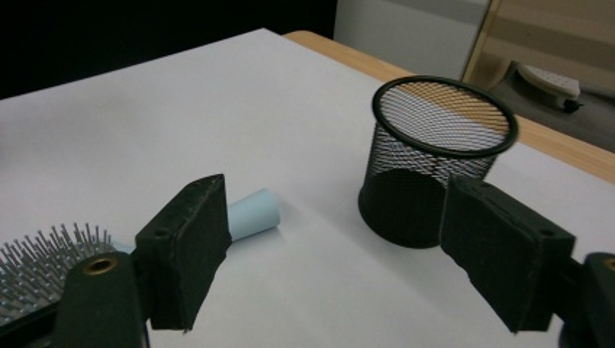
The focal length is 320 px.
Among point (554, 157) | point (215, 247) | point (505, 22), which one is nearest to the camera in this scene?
point (215, 247)

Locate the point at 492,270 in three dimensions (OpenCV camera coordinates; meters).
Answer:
(0.046, 0.024, 0.078)

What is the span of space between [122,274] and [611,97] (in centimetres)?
227.7

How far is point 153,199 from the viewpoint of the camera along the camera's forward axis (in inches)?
10.57

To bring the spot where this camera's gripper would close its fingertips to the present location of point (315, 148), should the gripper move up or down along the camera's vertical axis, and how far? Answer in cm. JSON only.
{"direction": "up", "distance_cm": 3.2}

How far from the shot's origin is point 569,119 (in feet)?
4.84

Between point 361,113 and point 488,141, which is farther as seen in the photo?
point 361,113

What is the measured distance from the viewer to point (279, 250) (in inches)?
9.26

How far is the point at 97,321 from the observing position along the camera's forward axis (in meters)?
0.05

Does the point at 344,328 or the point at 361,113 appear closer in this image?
the point at 344,328

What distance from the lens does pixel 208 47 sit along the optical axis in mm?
506

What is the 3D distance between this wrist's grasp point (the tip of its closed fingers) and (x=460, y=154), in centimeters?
9.7

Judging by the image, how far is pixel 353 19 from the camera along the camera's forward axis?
1621 mm

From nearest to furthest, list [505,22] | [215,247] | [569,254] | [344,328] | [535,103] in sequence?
[569,254] < [215,247] < [344,328] < [505,22] < [535,103]

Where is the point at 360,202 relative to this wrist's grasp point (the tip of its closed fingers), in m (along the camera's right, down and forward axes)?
(0.036, 0.017, 0.151)

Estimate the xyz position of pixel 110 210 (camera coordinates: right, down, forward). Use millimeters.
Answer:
(-161, 31, 258)

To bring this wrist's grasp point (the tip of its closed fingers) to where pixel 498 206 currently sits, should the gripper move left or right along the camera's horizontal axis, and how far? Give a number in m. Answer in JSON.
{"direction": "right", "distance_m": 0.039}

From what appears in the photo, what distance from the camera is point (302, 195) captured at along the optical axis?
276 millimetres

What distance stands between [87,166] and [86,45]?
0.63 meters

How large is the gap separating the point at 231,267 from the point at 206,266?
0.15 m

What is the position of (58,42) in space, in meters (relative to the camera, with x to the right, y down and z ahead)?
(-0.564, -0.297, 0.711)

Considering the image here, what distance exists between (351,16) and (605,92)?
1.35 metres

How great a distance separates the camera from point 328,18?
1.37 meters

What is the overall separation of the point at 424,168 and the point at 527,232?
123mm

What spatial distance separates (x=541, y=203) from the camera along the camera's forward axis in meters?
0.28

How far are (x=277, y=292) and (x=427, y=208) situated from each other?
0.378 feet

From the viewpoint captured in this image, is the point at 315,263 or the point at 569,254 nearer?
the point at 569,254
